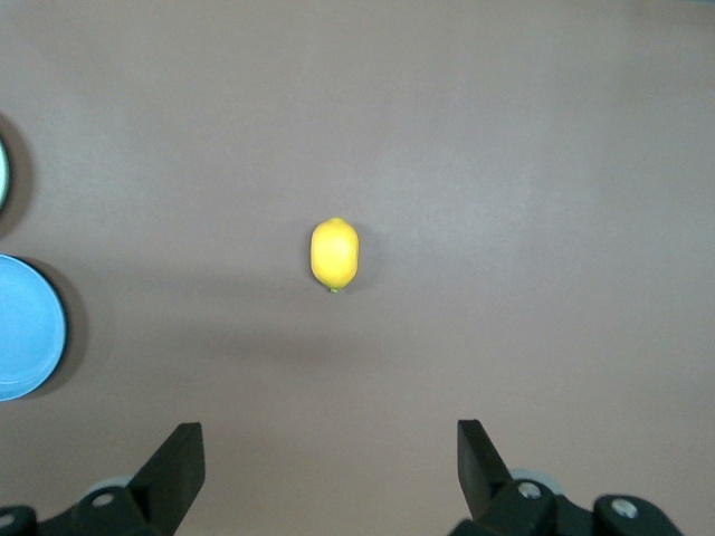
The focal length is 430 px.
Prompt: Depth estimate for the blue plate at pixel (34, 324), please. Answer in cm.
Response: 58.2 cm

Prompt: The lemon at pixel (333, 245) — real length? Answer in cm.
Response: 9.0 cm

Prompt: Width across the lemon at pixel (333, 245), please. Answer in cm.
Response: 5.6 cm

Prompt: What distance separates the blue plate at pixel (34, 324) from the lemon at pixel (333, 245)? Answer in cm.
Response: 43.1 cm

